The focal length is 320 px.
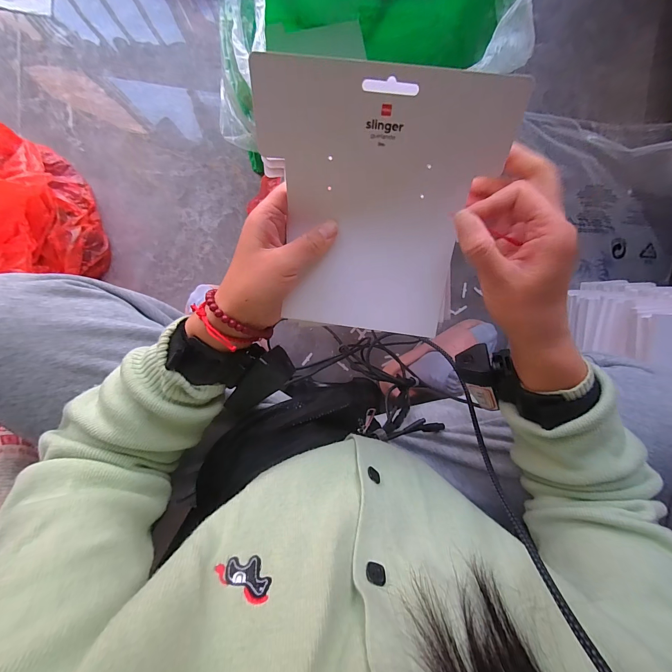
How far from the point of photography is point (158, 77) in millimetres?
618

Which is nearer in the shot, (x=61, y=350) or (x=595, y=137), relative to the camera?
(x=61, y=350)

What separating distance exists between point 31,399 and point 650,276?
1095mm

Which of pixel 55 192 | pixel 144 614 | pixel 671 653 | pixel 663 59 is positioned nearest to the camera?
pixel 144 614

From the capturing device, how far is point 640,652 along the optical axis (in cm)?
16.2

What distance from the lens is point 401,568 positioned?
21.9 cm

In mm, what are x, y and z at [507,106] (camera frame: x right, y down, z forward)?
(103, -138, 181)

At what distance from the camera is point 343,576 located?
0.657 ft

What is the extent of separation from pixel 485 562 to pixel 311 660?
0.463ft

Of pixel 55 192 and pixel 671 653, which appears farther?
pixel 55 192

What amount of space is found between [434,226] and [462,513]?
9.34 inches

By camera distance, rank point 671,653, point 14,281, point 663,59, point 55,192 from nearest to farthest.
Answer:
point 671,653
point 14,281
point 55,192
point 663,59

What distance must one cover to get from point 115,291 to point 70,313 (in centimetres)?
5.7

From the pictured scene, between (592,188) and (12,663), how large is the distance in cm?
99.5

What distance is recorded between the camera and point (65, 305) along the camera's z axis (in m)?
0.293

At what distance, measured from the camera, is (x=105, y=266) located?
2.079ft

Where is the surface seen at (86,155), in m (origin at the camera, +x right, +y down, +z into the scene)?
(-0.479, -0.351, 0.614)

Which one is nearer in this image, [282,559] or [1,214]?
[282,559]

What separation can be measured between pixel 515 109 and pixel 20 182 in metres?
0.647

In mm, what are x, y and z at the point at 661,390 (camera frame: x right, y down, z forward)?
(329, 54, 312)

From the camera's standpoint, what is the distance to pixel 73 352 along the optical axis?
0.287 m

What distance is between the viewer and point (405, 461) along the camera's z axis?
0.297 m

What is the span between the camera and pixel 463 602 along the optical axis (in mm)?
199
